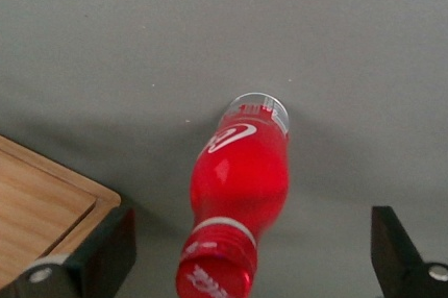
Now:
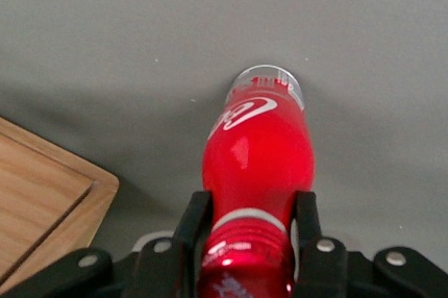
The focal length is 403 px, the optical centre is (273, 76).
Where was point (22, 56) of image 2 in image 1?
[32, 85]
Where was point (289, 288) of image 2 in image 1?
[247, 279]
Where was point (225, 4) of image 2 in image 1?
[214, 33]
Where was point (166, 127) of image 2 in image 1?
[163, 147]
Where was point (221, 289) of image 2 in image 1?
[193, 278]
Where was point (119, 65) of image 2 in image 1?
[119, 91]
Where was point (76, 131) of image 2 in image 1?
[81, 153]
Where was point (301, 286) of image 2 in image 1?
on the gripper
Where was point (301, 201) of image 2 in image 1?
on the gripper
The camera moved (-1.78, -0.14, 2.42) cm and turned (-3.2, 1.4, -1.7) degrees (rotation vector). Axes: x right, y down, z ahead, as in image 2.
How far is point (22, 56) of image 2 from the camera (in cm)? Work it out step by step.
Same point in image 1: (32, 85)
Lens distortion: small
Corrected for the turn = (32, 85) rotated by (3.2, -1.4, 1.7) degrees = (18, 55)
Parallax in x = 18 - 22 = -4 px, too small to triangulate
Depth ≈ 28.8 cm
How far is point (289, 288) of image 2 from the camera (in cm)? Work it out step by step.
Same point in image 1: (247, 279)
Lens distortion: small
Corrected for the turn = (247, 279) rotated by (3.2, -1.4, 1.7) degrees = (232, 251)
Parallax in x = 232 - 289 = -57 px
Pixels from centre = 232 - 273 = -41 px
Depth = (focal length × move right - pixels from centre × move ahead) / parallax = (403 × (-1.78) - (-41) × 2.42) / (-57) = (-717.34 - (-99.22)) / (-57) = -618.12 / (-57) = 10.8 cm
